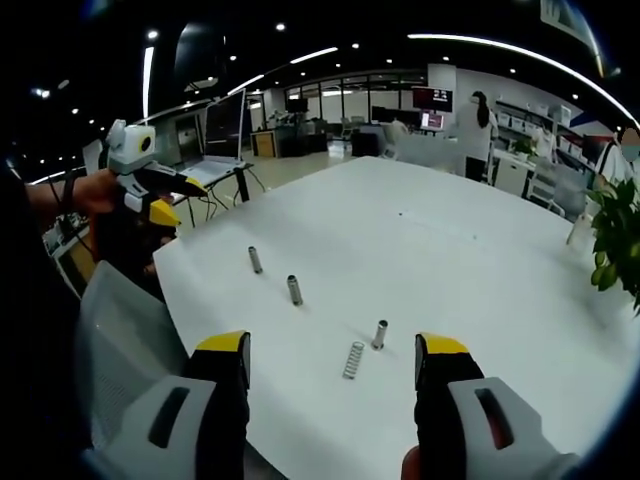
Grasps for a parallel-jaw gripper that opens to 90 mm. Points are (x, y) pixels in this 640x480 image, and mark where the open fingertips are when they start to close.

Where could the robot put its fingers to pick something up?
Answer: [[283, 294], [306, 289]]

